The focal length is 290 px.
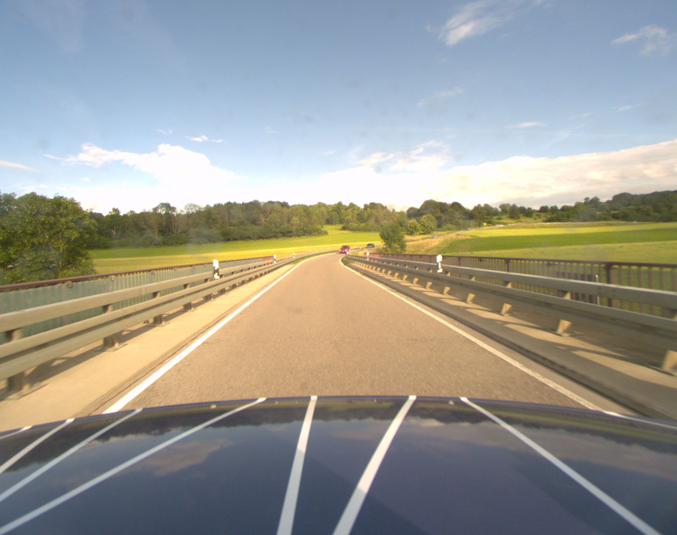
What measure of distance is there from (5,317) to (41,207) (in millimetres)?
26641

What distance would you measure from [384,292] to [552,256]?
264ft

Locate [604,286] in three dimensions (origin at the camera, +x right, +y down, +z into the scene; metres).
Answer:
(4.20, 0.28, 5.03)

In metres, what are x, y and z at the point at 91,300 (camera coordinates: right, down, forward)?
(-4.41, 0.60, 4.89)

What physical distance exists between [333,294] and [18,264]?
32.5 metres

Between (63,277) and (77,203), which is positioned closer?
(63,277)

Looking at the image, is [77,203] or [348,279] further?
[77,203]

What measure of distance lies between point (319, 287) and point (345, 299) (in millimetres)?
3267

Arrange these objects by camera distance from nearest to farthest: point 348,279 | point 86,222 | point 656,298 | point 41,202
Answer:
1. point 656,298
2. point 348,279
3. point 41,202
4. point 86,222

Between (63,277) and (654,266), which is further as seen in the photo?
(654,266)

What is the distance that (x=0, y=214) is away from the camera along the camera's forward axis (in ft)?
69.2

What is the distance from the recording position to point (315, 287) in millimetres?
12693

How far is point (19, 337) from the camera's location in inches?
109

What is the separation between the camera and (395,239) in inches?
2310

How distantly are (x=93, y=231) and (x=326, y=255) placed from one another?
121 feet

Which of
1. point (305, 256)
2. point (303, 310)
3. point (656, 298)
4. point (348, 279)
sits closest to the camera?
point (656, 298)

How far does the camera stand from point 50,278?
21681 mm

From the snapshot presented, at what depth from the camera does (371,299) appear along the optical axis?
953cm

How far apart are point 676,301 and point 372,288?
8513 mm

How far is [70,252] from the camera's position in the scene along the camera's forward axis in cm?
2560

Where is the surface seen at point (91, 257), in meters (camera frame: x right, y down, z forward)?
(-24.01, -0.93, 26.36)

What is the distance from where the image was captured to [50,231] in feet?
77.0

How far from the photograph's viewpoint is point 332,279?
52.7 ft
